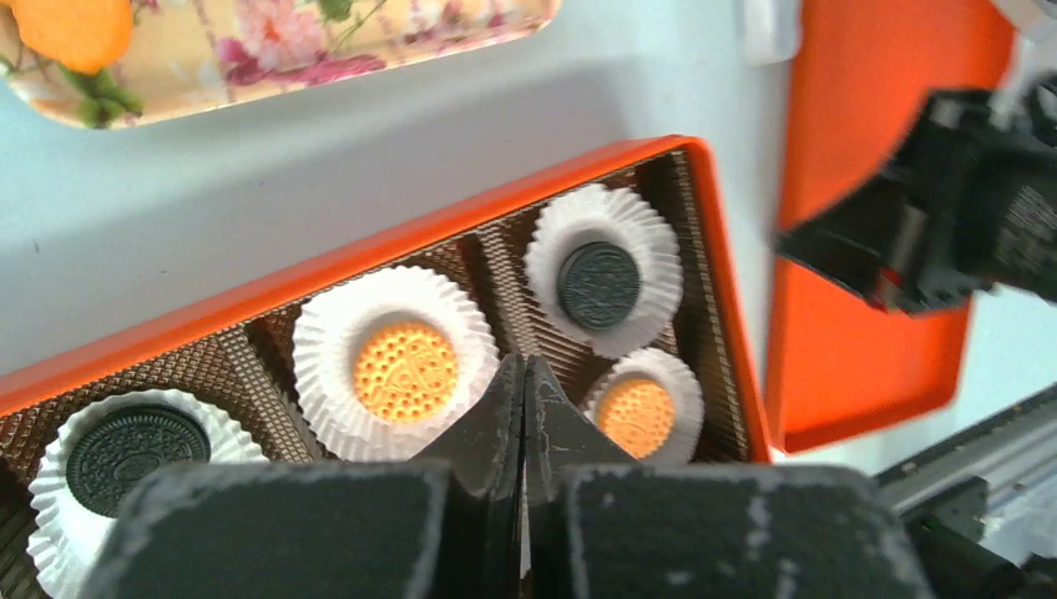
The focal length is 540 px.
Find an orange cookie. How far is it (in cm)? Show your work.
Location: (405, 368)
Endpoints: (354, 372), (456, 372)
Apparent span = 456 − 354 = 102 px
True span ≈ 4.7 cm
Depth = focal length × true span ÷ apparent span = 540 × 4.7 ÷ 102 = 24.9 cm
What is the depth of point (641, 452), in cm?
31.0
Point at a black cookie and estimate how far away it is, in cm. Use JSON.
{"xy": [145, 437], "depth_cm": 21.2}
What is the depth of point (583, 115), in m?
0.276
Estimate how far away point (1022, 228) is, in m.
0.210
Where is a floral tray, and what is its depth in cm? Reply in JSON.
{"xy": [222, 53], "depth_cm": 20.8}
